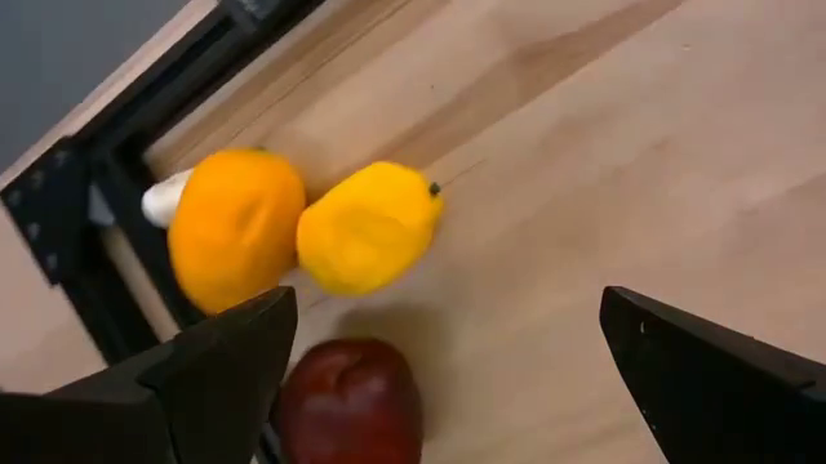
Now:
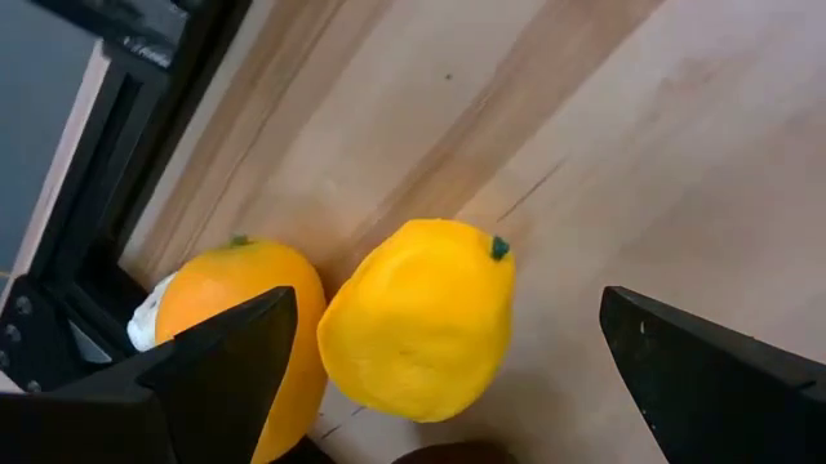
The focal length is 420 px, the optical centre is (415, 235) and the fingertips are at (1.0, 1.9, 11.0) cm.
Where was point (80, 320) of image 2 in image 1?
[103, 181]
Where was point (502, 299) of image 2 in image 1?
[429, 217]
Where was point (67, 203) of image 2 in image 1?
[132, 95]
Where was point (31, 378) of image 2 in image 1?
[35, 220]
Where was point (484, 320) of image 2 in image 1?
[415, 221]
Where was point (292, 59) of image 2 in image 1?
[332, 49]
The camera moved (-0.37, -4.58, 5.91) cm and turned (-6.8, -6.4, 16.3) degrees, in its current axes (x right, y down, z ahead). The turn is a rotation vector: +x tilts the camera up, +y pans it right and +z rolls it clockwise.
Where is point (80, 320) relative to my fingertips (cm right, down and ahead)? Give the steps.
Same point in image 1: (103, 181)
Lens distortion: small
With the camera's turn undone = (103, 181) rotated by (6.8, 6.4, -16.3) degrees = (158, 214)
Shift in y = 214 - 320 = -106 px
Pixels from centre = 214 - 235 = -21 px
Depth = (focal length * move down - pixels from centre * move ahead) / shift = (420 * (-4.58) - (-21) * 5.91) / (-106) = (-1923.6 - (-124.11)) / (-106) = -1799.49 / (-106) = 17.0 cm
Right of the camera ≈ -13.8 cm
Down from the camera ≈ 3.5 cm
Offset = (right, down, depth) - fingertips = (-13.8, 3.5, 17.0) - (1.0, 1.9, 11.0) = (-14.8, 1.6, 6.0) cm
Between the fingers? no
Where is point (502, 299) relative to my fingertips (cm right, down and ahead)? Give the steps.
Same point in image 1: (429, 217)
Lens distortion: small
With the camera's turn undone = (429, 217) rotated by (6.8, 6.4, -16.3) degrees = (463, 157)
Shift in y = 157 - 299 = -142 px
Pixels from centre = 157 - 235 = -78 px
Depth = (focal length * move down - pixels from centre * move ahead) / shift = (420 * (-4.58) - (-78) * 5.91) / (-142) = (-1923.6 - (-460.98)) / (-142) = -1462.62 / (-142) = 10.3 cm
Right of the camera = (x - centre x) * depth / focal length = (502 - 415) * 10.3 / 420 = 2.1 cm
Down from the camera = (y - centre y) * depth / focal length = (299 - 235) * 10.3 / 420 = 1.6 cm
Offset = (right, down, depth) - fingertips = (2.1, 1.6, 10.3) - (1.0, 1.9, 11.0) = (1.1, -0.3, -0.7) cm
Between the fingers? yes
